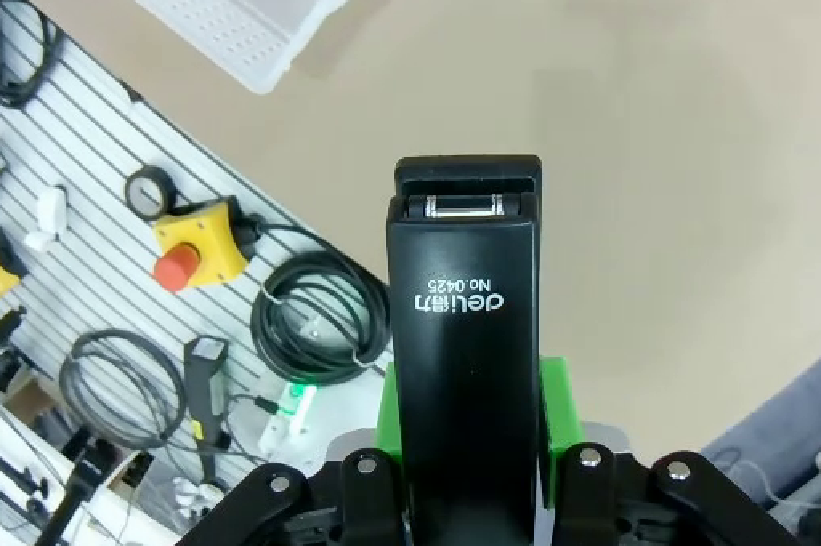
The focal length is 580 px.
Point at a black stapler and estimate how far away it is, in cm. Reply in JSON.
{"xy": [465, 383], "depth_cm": 10.1}
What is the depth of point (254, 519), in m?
0.09
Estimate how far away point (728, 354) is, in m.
0.47
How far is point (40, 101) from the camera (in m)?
0.53
